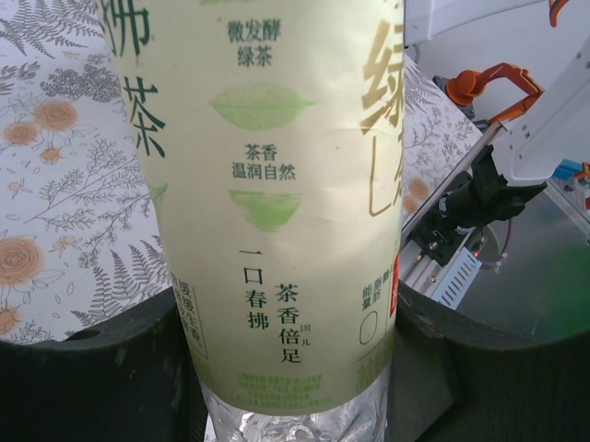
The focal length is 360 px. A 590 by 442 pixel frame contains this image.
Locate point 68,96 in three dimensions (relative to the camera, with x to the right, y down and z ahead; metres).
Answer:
(-0.262, -0.148, 0.420)

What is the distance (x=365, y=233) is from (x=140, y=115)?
0.046m

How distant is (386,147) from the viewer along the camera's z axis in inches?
2.63

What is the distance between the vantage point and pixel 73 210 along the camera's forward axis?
372 mm

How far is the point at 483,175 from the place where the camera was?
18.85 inches

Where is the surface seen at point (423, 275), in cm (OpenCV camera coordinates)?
(18.8, 7.7, 51.2)

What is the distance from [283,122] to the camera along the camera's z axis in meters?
0.057

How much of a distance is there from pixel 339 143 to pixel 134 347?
0.053 metres

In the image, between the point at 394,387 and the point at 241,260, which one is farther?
the point at 394,387

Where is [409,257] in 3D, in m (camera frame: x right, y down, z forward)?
(0.170, 0.051, 0.519)

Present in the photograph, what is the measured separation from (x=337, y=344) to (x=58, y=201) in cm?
38.7

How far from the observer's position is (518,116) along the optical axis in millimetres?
728

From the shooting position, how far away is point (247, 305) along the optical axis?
0.071 metres

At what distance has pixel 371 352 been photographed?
0.087 meters

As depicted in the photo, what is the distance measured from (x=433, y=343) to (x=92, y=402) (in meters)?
0.064

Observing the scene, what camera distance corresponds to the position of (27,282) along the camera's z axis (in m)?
0.332

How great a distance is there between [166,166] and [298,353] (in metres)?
0.046

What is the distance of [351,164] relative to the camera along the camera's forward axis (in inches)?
2.48

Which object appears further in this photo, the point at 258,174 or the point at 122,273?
the point at 122,273

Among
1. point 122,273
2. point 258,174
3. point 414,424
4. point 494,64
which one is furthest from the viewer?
point 494,64

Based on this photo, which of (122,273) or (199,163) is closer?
(199,163)

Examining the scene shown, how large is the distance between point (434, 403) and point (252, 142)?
2.51 inches

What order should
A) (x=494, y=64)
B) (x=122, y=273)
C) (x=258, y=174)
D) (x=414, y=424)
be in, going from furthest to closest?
(x=494, y=64)
(x=122, y=273)
(x=414, y=424)
(x=258, y=174)
